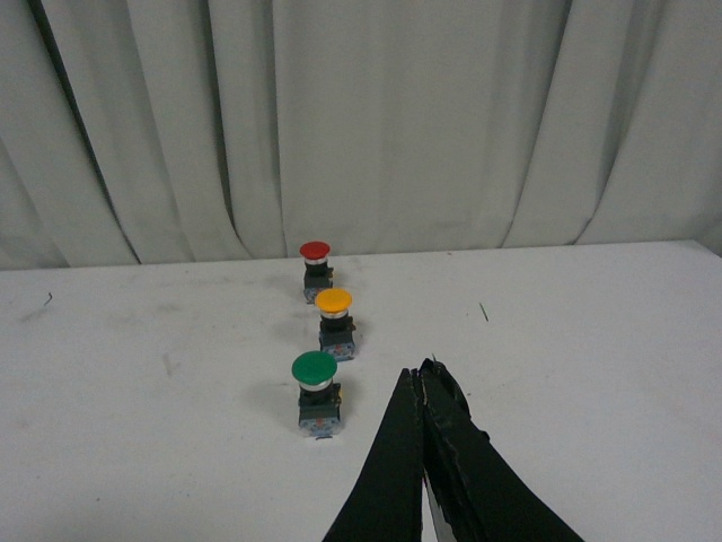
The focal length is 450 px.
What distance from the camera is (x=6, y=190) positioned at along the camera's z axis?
2.000 ft

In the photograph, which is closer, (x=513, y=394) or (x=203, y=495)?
(x=203, y=495)

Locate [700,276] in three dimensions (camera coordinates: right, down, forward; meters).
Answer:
(0.466, -0.001, 0.614)

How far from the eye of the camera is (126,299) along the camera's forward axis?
1.982ft

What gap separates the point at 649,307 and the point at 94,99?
2.374 feet

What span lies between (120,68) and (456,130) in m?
0.410

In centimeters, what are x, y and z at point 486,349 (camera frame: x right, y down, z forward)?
(13.9, 8.1, 50.0)

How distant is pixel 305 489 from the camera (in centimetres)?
36.3

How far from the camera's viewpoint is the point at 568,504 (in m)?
0.346

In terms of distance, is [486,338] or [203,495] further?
[486,338]

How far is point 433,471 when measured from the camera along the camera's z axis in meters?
0.080

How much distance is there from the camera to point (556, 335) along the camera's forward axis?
51.7 centimetres

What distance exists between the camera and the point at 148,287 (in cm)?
63.0

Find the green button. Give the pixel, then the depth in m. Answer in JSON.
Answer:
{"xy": [315, 390], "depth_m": 0.370}

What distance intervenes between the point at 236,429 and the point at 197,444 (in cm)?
3.5

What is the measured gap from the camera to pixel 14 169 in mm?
593

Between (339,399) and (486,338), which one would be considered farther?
(486,338)

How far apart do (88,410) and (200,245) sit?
0.288 m
